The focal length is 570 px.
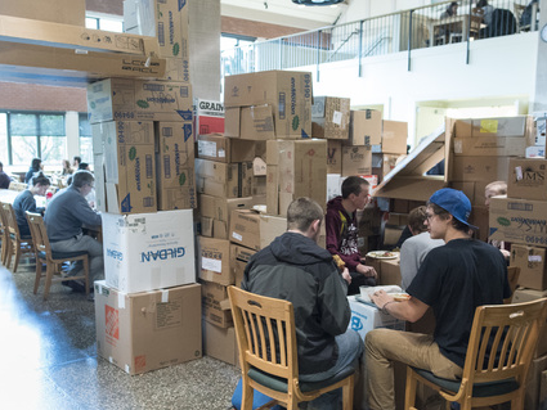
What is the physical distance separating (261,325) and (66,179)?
730cm

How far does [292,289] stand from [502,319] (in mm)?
869

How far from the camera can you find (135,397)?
323cm

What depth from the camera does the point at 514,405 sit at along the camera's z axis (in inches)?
102

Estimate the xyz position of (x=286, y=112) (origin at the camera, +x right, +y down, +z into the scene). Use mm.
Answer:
(81, -604, 3802)

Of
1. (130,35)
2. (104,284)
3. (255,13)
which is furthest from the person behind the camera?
(255,13)

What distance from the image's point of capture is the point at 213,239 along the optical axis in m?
3.84

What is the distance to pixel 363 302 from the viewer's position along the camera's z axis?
298cm

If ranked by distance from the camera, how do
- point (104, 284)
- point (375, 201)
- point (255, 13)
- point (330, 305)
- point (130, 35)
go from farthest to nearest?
point (255, 13) → point (375, 201) → point (104, 284) → point (130, 35) → point (330, 305)

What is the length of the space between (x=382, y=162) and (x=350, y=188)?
80.8 inches

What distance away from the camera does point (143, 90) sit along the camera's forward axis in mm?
3679

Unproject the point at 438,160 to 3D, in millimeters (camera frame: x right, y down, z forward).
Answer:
(1346, -364, 4785)

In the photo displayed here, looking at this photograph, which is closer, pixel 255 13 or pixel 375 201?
pixel 375 201

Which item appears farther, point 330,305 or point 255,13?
point 255,13

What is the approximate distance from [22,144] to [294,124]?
39.0 ft

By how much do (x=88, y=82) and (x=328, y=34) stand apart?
537 inches

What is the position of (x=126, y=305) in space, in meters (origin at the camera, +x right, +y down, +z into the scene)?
(-0.92, 0.63, 3.54)

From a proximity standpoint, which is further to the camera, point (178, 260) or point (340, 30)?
point (340, 30)

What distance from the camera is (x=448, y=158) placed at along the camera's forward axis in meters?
4.64

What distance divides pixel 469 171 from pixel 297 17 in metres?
13.7

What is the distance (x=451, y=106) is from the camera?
11.8m

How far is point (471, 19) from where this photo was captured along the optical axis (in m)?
10.1

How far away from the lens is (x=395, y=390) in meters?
3.00
